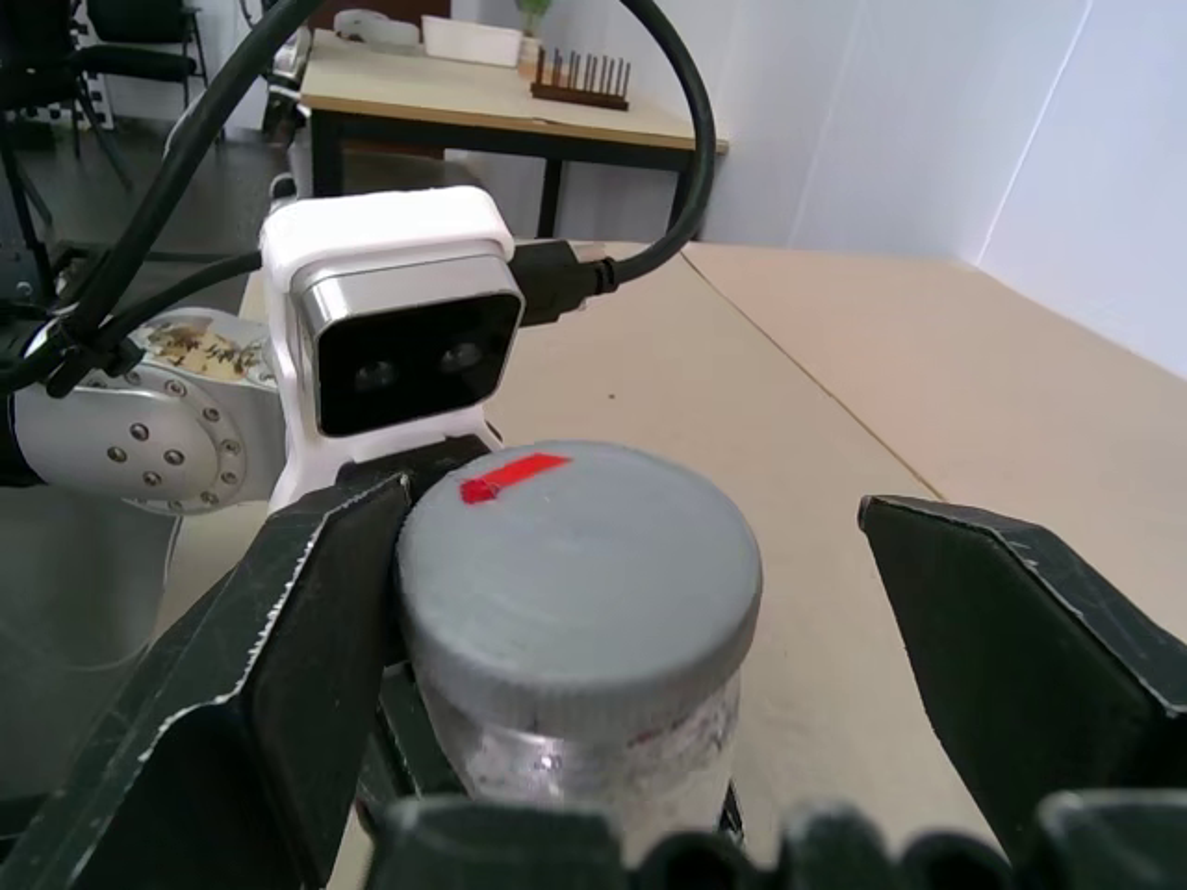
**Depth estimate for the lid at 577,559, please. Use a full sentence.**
By my estimate, the lid at 577,559 is 89 millimetres from the camera.

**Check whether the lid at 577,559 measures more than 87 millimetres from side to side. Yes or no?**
No.

